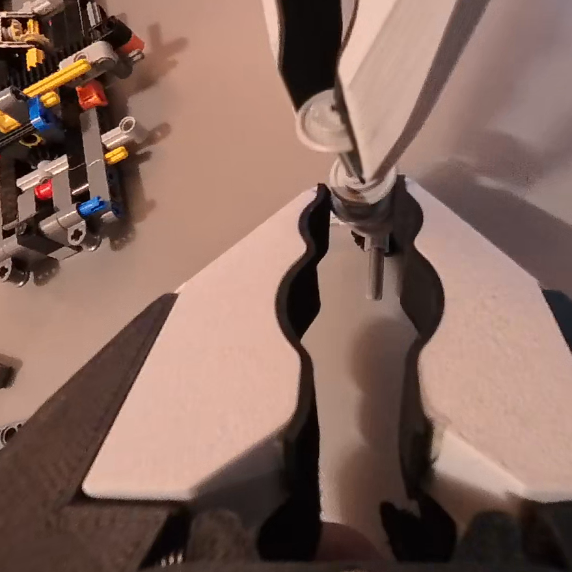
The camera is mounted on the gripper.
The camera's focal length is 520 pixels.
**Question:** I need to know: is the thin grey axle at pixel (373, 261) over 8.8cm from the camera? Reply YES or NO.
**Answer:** YES

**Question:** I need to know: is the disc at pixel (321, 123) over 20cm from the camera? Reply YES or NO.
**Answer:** NO

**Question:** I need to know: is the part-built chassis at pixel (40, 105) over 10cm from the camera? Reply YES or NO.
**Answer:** YES

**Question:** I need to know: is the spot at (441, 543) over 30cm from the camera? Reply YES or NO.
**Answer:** NO

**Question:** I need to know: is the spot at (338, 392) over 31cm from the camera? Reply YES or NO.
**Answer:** NO

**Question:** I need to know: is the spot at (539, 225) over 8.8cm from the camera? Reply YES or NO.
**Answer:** YES

